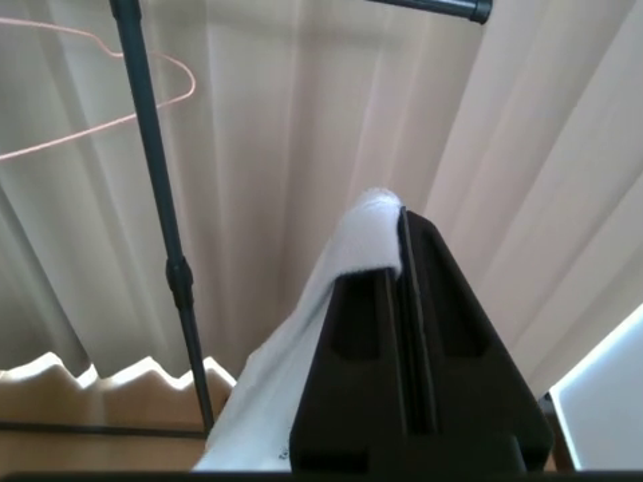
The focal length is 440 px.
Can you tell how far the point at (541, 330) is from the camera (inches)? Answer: 44.8in from the camera.
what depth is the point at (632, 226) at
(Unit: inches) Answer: The camera is 33.2in from the point at (632, 226).
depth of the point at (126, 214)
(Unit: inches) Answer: It's roughly 35.5in from the lens.
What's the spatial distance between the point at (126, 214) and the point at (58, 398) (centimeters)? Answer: I'd say 76.8cm.
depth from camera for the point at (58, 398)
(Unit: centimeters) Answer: The depth is 133.3cm.
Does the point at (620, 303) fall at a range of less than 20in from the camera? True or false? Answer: false
